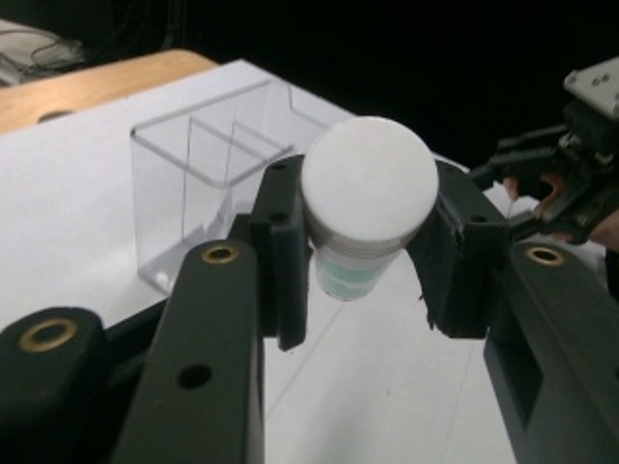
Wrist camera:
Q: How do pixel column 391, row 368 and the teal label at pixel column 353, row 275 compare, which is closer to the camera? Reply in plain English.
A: The teal label at pixel column 353, row 275, I think.
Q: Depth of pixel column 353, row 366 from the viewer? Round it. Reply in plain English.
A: It's about 26 cm away.
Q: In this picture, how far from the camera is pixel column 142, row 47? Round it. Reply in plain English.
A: It's 160 cm away.
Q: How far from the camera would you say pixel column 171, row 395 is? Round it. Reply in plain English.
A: It's about 5 cm away.
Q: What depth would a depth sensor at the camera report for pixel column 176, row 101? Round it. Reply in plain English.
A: 45 cm or so.
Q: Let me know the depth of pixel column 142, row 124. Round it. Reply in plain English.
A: Looks like 22 cm.
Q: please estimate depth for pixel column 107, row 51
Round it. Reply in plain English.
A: About 165 cm from the camera.
